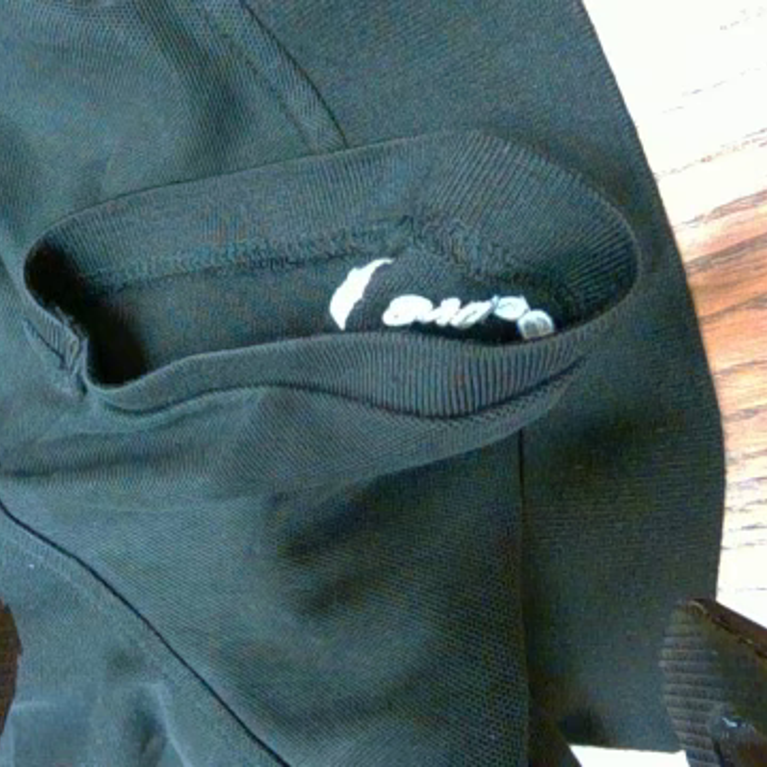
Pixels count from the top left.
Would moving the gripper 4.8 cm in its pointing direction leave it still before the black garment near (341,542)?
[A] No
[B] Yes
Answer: B
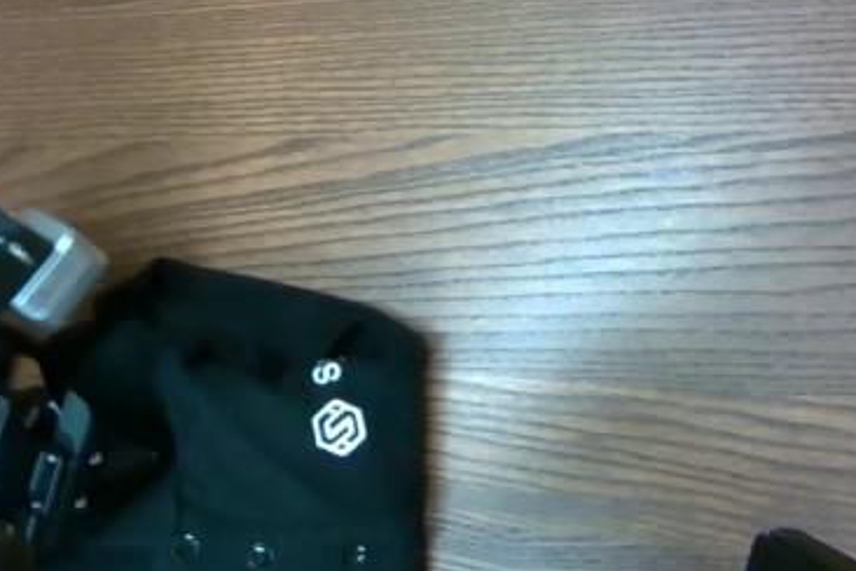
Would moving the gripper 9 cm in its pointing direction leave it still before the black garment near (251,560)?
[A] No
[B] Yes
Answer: B
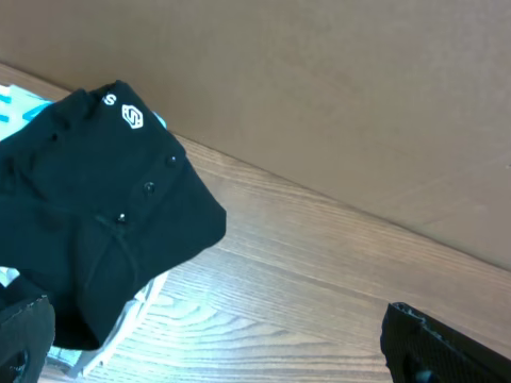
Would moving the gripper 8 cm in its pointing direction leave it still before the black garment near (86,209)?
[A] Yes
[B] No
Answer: A
